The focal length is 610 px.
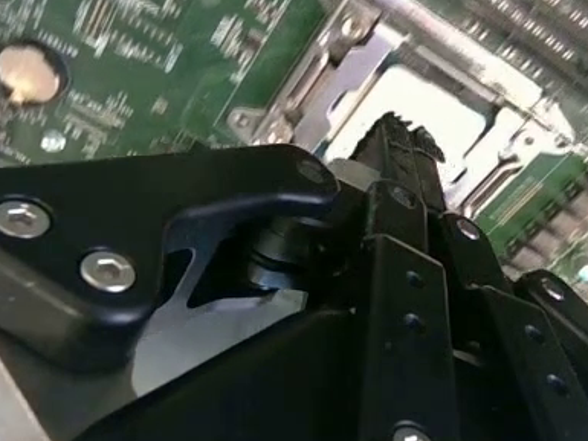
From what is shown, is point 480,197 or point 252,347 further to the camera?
point 480,197

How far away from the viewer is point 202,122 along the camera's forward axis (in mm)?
211

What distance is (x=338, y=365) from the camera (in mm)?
79

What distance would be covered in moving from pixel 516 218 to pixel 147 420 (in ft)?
0.603

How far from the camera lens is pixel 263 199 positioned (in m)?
0.099

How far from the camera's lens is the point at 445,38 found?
7.08 inches

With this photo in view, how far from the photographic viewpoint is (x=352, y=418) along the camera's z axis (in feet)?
0.217

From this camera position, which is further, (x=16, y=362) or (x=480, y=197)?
(x=480, y=197)

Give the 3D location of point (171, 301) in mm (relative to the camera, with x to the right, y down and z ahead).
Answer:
(-18, 12, 95)

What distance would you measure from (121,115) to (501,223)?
0.141 meters

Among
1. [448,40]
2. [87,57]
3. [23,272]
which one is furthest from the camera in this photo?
[87,57]

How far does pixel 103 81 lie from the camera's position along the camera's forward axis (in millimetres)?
206

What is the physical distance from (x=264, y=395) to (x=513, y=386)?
1.34 inches

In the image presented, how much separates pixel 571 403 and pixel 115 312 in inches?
2.32

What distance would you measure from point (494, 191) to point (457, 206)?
14 millimetres

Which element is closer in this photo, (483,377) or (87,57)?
(483,377)

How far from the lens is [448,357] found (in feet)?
0.258

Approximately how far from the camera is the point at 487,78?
0.608 feet

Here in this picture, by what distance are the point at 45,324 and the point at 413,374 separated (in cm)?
4.2

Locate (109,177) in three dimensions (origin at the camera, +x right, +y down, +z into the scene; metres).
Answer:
(-0.025, -0.006, 0.087)

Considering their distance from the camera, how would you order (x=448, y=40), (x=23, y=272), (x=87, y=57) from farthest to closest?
(x=87, y=57), (x=448, y=40), (x=23, y=272)

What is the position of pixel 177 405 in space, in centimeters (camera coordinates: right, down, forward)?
(-1.2, 1.9, 6.5)

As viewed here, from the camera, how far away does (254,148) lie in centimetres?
10.9
